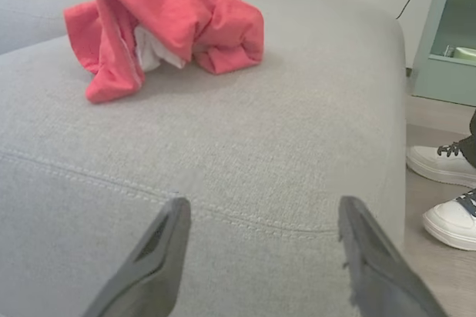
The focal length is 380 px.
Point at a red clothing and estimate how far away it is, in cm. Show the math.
Position in the image: (206, 25)
Edge pixels: (72, 47), (248, 4)
Size in pixels = √((248 - 72)² + (47 - 4)²) = 181 px
Actual size ≈ 18.6 cm
Distance from the camera = focal length · actual size / size in pixels = 380 · 18.6 / 181 = 39.0 cm
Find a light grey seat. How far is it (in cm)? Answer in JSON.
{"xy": [28, 175], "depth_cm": 31.3}
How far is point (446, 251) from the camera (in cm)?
75.8
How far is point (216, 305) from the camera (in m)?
0.300
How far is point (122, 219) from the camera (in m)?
0.299
